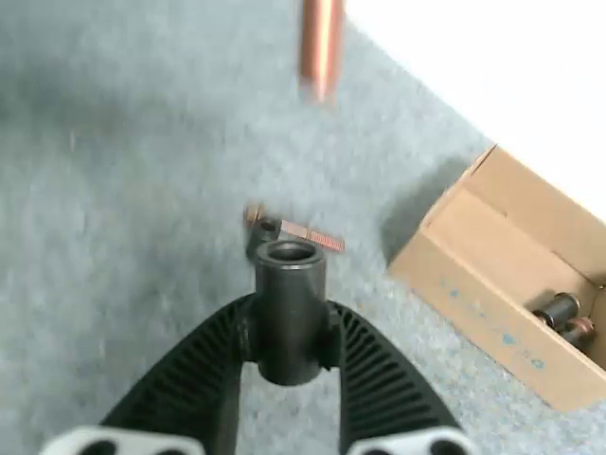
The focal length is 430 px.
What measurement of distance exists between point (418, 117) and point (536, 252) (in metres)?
0.18

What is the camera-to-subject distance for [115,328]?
228 millimetres

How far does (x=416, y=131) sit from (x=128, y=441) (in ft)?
1.35

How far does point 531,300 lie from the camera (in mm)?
342

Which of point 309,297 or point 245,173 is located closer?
point 309,297

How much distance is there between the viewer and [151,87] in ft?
1.13

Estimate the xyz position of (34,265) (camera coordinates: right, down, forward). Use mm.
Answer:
(-153, 21, 234)

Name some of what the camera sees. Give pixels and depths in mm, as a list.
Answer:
- sleeve [289,307]: 108 mm

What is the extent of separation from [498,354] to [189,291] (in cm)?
21.0

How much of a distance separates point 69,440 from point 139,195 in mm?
233

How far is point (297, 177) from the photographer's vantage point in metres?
0.34

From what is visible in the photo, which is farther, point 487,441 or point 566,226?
point 566,226

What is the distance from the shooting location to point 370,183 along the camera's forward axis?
36.5 cm

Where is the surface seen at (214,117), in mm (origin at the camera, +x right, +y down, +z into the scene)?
(-82, -90, 349)

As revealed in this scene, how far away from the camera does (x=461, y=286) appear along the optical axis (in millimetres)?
282

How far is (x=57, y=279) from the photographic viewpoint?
0.767 feet

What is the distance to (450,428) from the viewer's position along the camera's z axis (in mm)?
78

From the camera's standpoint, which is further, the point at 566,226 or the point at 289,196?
the point at 566,226
